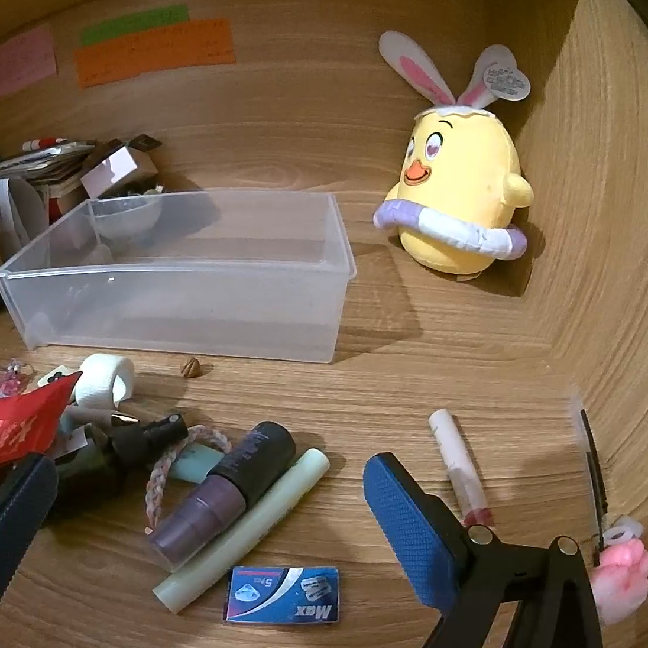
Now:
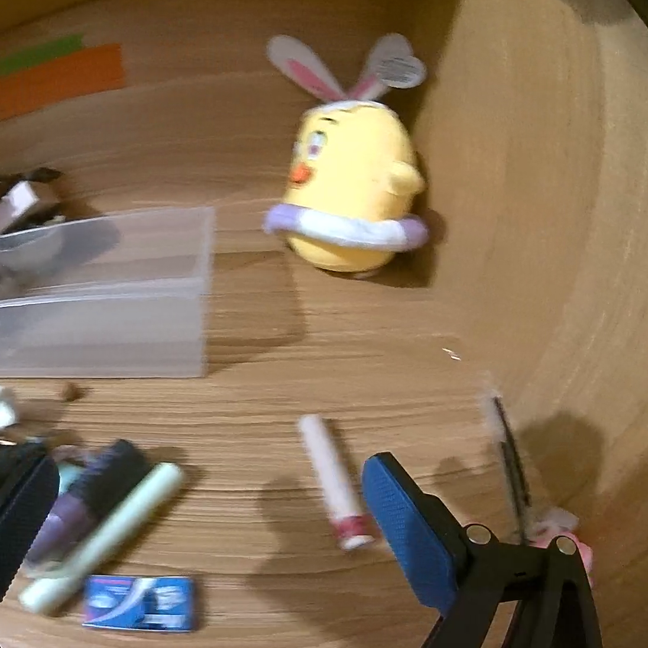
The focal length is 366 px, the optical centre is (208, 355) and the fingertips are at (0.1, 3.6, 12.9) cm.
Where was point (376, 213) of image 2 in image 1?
[489, 220]
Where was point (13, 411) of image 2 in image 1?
[129, 385]
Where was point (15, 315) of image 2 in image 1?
[120, 282]
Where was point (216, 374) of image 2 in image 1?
[342, 362]
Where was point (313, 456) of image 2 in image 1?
[443, 450]
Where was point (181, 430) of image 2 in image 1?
[314, 416]
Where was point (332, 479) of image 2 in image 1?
[462, 473]
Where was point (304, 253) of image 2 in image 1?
[414, 250]
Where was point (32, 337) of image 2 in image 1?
[137, 308]
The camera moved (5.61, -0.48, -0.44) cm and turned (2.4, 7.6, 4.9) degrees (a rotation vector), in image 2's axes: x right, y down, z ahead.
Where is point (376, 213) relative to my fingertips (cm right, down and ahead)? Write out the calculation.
In image 1: (489, 220)
Lens distortion: too large to triangulate
Depth ≈ 27.2 cm
Right of the camera ≈ 14.4 cm
Down from the camera ≈ -12.1 cm
Offset = (right, down, depth) - fingertips = (14.4, -12.1, 27.2) - (0.1, 3.6, 12.9) = (14.3, -15.7, 14.3) cm
Would the fingertips close on that exact spot? no
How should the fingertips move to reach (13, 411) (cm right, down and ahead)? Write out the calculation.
In image 1: (129, 385)
Lens distortion: too large to triangulate
Depth ≈ 22.6 cm
Right of the camera ≈ -13.5 cm
Down from the camera ≈ 3.9 cm
Offset = (right, down, depth) - fingertips = (-13.5, 3.9, 22.6) - (0.1, 3.6, 12.9) = (-13.6, 0.3, 9.7) cm
Would the fingertips close on that exact spot? no
